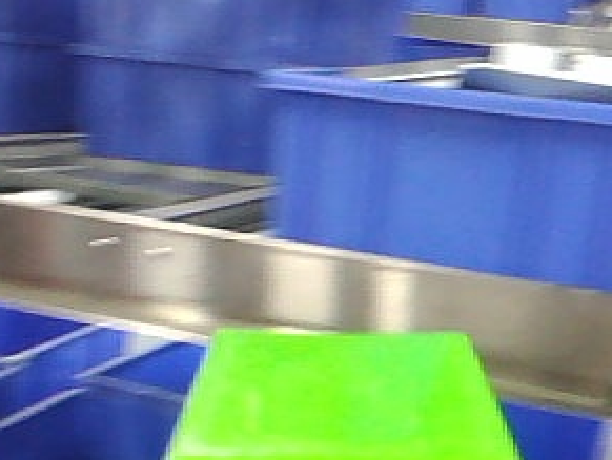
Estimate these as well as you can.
Q1. Can you tell if pixel (x=404, y=370) is closer to the camera than the point at (x=470, y=177)? Answer yes or no.
A1. yes

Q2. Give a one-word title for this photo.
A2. Storage

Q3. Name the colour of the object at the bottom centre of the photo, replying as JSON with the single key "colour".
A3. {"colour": "green"}

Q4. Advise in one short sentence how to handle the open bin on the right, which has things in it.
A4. Keep it level when moving it so its contents don't spill.

